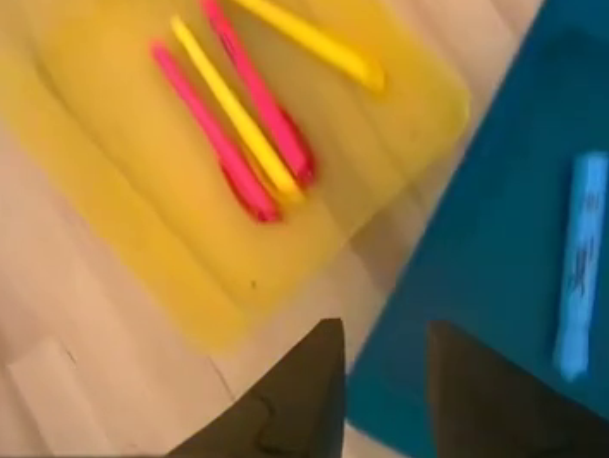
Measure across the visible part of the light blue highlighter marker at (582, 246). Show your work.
True size ≈ 12.4 cm
Edges: (569, 379), (592, 152)
Size in the image = sqrt((592 - 569)^2 + (379 - 152)^2) = 228 px
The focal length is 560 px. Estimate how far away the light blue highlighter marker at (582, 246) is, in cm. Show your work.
Distance = focal length * true size / size in the image = 560 * 12.4 / 228 = 30.5 cm
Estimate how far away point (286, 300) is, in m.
0.345
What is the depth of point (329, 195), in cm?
33.9
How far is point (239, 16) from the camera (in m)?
0.346
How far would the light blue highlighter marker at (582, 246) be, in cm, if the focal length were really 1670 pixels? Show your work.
Distance = focal length * true size / size in the image = 1670 * 12.4 / 228 = 90.8 cm
